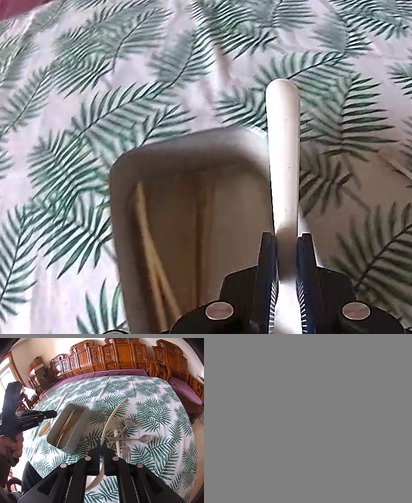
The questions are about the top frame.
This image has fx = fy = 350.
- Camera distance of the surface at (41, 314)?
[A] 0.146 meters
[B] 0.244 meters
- [B]
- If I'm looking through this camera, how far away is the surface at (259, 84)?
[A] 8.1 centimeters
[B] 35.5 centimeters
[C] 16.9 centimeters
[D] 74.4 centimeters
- [B]
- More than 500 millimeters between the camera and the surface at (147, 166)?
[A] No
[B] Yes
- [A]
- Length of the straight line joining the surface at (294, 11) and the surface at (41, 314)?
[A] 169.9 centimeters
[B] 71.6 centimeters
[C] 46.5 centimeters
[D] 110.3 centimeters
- [C]
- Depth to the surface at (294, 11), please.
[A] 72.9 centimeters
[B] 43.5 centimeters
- [B]
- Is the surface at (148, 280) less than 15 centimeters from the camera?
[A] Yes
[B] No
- [B]
